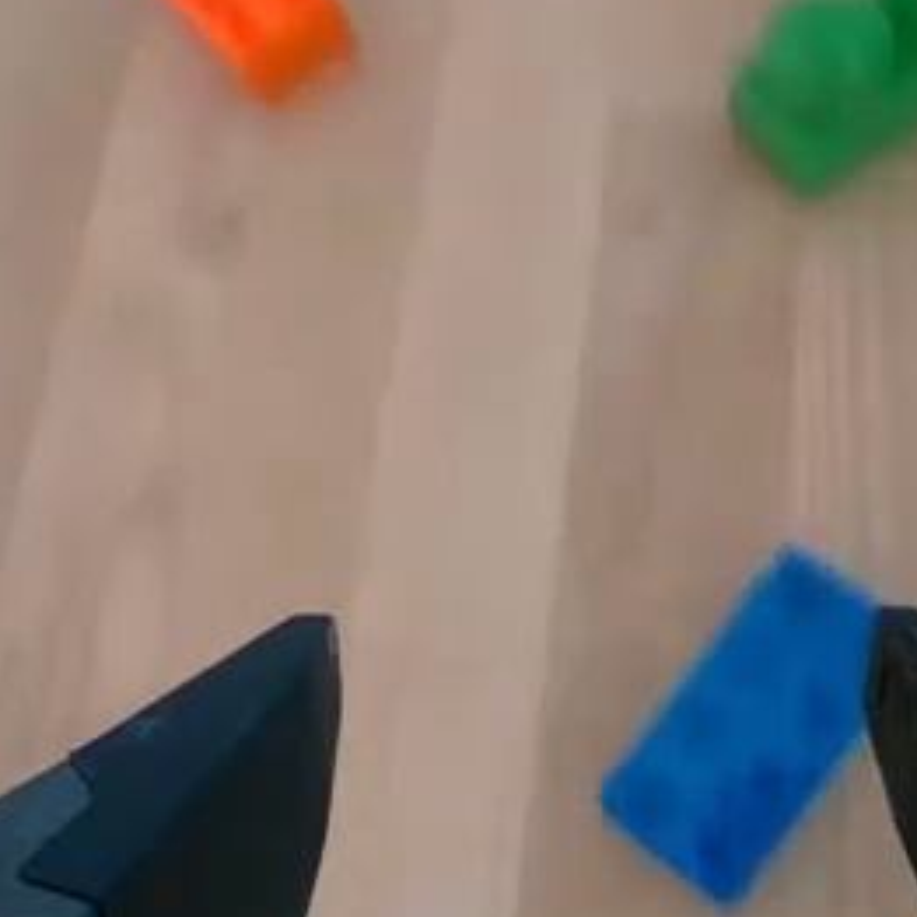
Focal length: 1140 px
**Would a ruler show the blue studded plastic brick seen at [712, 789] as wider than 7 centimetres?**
nope

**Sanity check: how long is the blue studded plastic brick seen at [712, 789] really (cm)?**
close to 6.5 centimetres

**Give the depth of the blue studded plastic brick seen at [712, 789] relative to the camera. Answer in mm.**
I'd estimate 215 millimetres.

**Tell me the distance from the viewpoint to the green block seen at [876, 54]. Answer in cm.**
The green block seen at [876, 54] sits about 23.8 centimetres away.

